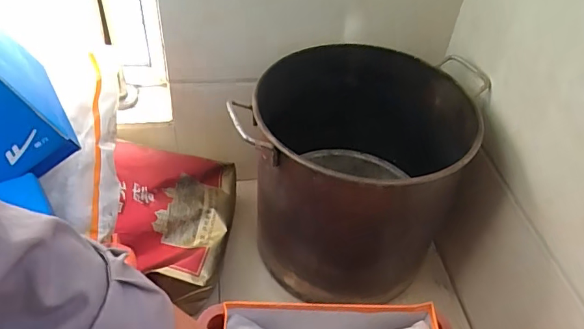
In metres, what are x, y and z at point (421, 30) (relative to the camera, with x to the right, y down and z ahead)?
(0.236, -0.244, 0.837)

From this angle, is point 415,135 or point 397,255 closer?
point 397,255

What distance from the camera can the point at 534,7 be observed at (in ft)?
2.075

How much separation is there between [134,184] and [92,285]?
461mm

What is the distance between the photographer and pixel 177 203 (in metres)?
0.757

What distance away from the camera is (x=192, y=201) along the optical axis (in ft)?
2.542

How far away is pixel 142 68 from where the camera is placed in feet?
3.021

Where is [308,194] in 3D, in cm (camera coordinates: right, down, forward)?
(2.3, 4.0, 62.4)

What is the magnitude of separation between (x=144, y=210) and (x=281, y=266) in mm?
246

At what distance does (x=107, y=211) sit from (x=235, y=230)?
1.185 ft

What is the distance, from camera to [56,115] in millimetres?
527

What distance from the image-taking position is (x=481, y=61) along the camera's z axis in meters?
0.735

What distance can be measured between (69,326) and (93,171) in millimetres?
361

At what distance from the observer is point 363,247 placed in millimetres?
686

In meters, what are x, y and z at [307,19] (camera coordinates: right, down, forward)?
(0.031, -0.284, 0.903)

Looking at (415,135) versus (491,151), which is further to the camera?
(415,135)

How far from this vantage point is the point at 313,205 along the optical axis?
2.079 ft

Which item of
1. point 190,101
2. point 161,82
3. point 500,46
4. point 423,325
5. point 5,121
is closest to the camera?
point 5,121

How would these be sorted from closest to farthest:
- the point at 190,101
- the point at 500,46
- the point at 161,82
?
the point at 500,46, the point at 190,101, the point at 161,82

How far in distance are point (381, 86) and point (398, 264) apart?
32.1cm

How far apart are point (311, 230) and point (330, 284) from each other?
12.7cm

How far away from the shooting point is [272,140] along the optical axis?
0.600 m

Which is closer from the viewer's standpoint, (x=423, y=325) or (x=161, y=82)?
(x=423, y=325)
